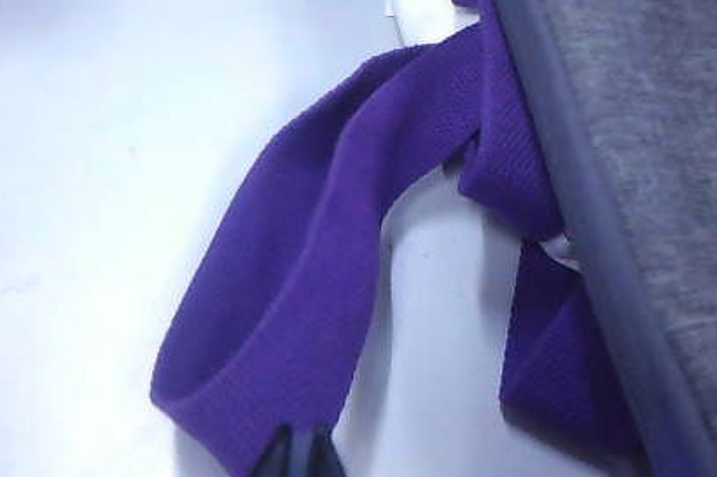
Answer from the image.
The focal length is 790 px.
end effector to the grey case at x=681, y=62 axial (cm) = 12.6
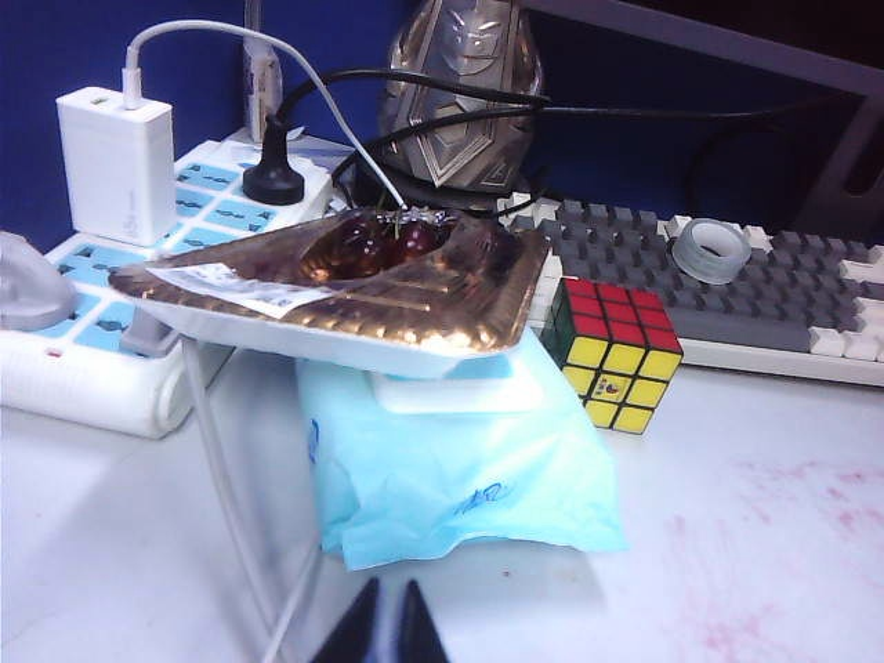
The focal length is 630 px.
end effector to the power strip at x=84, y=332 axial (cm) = 17.2
